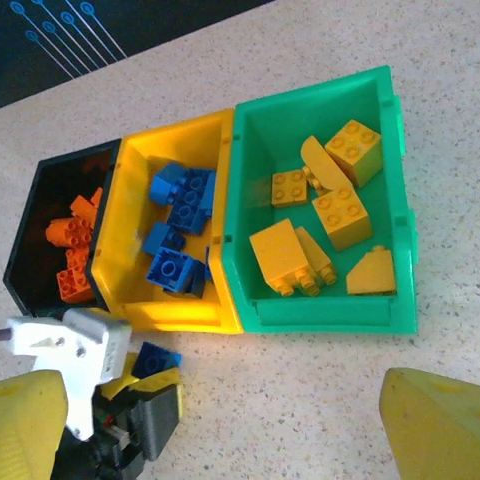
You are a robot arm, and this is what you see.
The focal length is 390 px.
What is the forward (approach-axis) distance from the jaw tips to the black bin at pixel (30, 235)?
around 0.299 m
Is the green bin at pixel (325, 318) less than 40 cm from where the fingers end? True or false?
true
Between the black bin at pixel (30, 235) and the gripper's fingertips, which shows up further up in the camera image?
the black bin at pixel (30, 235)
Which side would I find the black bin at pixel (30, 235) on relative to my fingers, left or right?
left
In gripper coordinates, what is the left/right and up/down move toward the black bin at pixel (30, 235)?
left by 0.197 m, down by 0.100 m
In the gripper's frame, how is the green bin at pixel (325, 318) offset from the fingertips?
right by 0.073 m, down by 0.092 m, forward by 0.150 m
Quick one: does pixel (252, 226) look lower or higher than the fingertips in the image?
higher
